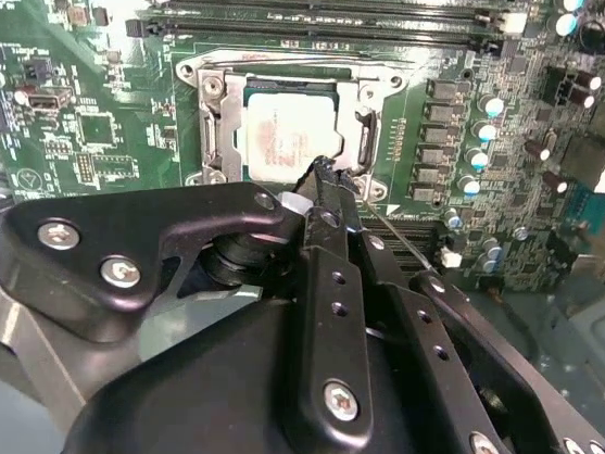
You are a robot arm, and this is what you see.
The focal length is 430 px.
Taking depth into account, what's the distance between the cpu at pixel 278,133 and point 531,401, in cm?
About 14.5 cm

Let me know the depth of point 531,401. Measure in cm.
About 8.9 cm

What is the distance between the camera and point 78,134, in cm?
About 20.4 cm

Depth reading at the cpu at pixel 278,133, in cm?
About 19.6 cm

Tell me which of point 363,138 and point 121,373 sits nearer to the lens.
Point 121,373

